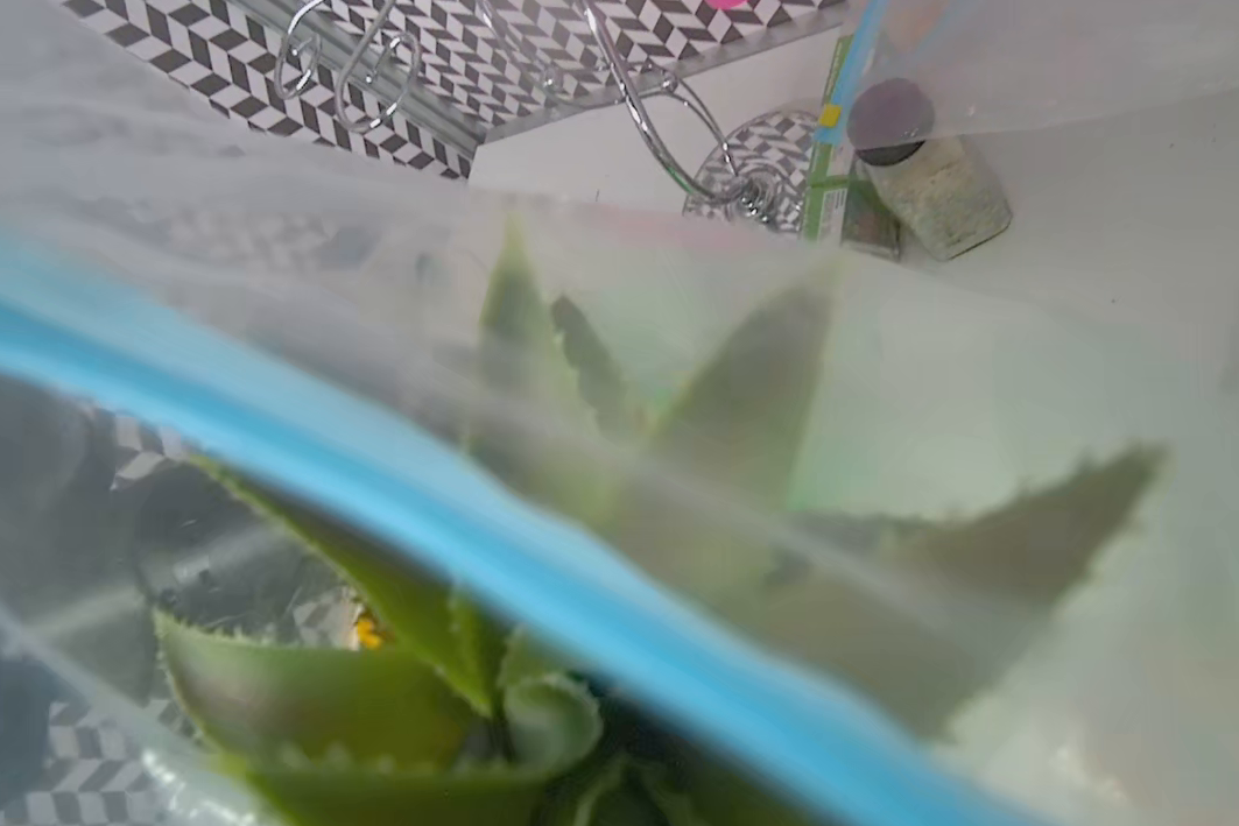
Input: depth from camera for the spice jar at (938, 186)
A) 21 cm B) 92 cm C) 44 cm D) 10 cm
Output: C
